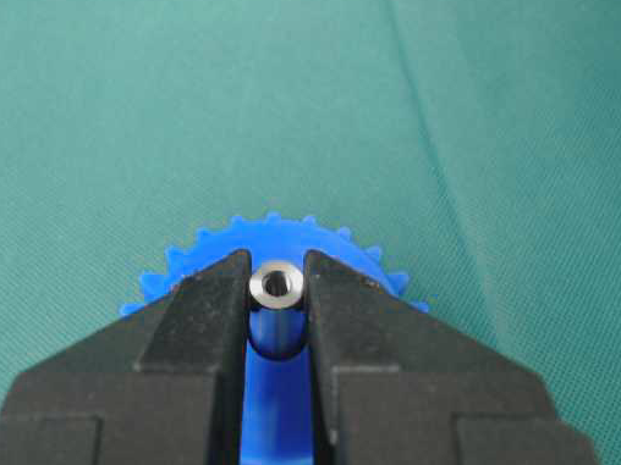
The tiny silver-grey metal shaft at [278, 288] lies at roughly 147 mm from the camera.
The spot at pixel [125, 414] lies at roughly 81 mm from the camera.
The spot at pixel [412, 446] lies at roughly 80 mm from the camera.
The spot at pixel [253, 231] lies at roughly 190 mm from the camera.
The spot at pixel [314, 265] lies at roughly 140 mm from the camera.
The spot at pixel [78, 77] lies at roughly 262 mm from the camera.
